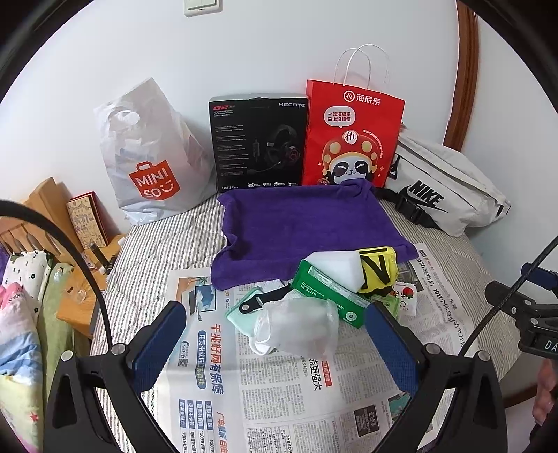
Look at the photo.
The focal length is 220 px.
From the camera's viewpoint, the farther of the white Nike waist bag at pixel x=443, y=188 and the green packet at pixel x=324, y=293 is the white Nike waist bag.
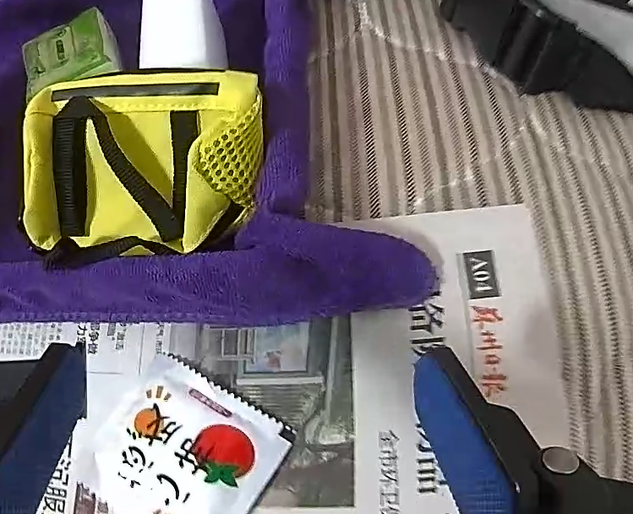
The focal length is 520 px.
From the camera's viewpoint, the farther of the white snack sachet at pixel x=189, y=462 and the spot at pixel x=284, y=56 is the spot at pixel x=284, y=56.
